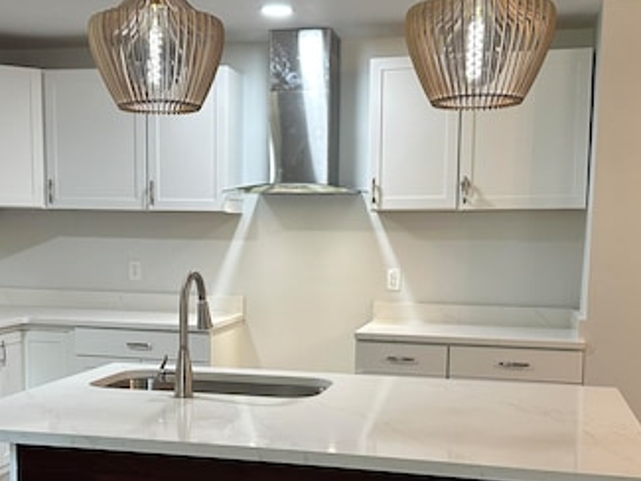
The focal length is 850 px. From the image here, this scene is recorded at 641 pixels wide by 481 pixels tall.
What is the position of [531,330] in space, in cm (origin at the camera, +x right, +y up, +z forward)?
(101, -43, 412)

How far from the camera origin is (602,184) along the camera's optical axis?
3796 mm

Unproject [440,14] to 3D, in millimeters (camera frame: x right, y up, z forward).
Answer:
(263, 493, 1962)

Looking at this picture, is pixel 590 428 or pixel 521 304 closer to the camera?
pixel 590 428

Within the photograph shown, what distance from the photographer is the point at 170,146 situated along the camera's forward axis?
14.7ft

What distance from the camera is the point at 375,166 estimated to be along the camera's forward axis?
4171 millimetres

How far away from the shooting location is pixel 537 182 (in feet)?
13.2

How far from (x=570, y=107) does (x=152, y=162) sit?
81.7 inches

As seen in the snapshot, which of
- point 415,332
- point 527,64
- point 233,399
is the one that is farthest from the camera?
point 415,332

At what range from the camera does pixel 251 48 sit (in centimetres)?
465

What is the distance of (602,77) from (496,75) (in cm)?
204

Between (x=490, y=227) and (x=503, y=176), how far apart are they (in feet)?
1.38

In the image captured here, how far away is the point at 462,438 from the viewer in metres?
2.00

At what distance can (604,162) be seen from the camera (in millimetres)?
3798

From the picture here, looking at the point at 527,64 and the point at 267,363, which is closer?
the point at 527,64

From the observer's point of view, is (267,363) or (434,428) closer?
(434,428)

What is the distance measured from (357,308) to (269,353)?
56cm

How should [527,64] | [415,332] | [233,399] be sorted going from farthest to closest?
[415,332] > [233,399] > [527,64]

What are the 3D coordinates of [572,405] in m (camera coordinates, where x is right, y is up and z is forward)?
(0.71, -0.47, 2.42)

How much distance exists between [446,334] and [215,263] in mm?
1431

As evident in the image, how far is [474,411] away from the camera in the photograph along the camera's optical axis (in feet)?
7.58

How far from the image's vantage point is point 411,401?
2.43 meters

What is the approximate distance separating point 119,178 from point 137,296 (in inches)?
27.8
